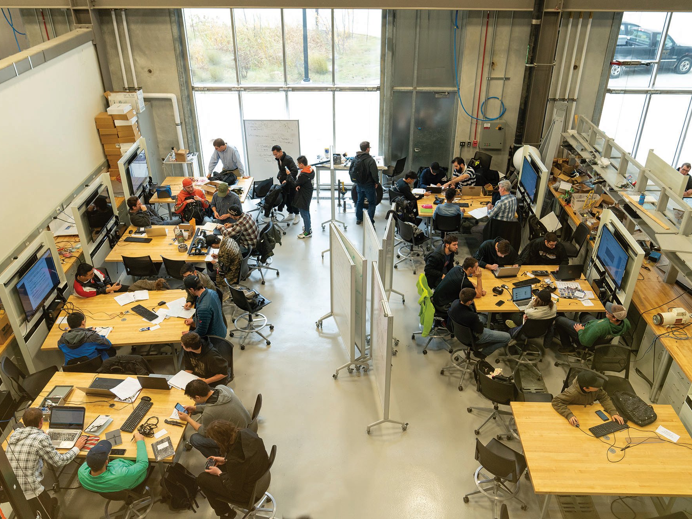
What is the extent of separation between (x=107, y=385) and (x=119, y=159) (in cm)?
545

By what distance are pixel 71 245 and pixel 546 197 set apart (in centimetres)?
775

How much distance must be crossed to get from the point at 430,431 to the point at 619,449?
6.12ft

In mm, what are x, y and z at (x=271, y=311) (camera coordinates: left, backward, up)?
(1059, -7382, -738)

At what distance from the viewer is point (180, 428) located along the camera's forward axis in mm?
4650

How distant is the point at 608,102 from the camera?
9.83m

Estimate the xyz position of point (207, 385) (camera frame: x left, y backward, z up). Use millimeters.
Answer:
(1216, -4577, -1115)

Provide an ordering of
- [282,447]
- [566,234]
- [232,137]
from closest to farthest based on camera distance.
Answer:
[282,447]
[566,234]
[232,137]

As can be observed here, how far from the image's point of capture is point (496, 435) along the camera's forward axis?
17.8ft

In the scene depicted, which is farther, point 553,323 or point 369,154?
point 369,154

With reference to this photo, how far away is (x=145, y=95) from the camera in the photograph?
9.87 m

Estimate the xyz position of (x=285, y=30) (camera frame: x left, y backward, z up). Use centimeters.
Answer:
(111, -956, 423)

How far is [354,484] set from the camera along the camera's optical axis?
493 cm

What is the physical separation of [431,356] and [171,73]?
717 centimetres

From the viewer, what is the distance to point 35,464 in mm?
4152

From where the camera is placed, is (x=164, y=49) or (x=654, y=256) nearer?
(x=654, y=256)

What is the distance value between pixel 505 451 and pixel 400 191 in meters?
4.99

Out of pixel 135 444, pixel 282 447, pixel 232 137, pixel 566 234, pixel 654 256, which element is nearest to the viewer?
pixel 135 444

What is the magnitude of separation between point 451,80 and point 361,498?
782 cm

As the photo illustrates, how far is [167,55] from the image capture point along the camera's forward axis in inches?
377

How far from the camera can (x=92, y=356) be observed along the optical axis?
5.61 meters

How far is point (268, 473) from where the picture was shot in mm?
4264

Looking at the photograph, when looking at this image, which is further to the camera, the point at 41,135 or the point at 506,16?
the point at 506,16
